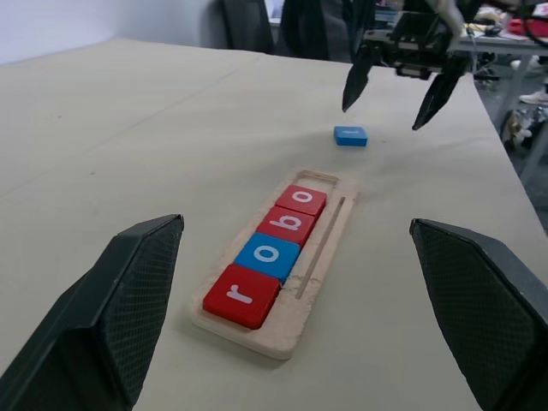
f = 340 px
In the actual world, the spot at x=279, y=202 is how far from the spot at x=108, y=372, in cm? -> Around 20 cm.
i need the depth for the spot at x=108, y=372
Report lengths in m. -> About 0.06 m from the camera.
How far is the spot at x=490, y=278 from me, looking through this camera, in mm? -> The camera is 67 mm from the spot at x=490, y=278.
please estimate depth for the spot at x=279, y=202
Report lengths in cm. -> 26 cm or so.
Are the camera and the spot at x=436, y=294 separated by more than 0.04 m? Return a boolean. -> True
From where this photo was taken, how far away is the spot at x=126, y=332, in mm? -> Maybe 65 mm.
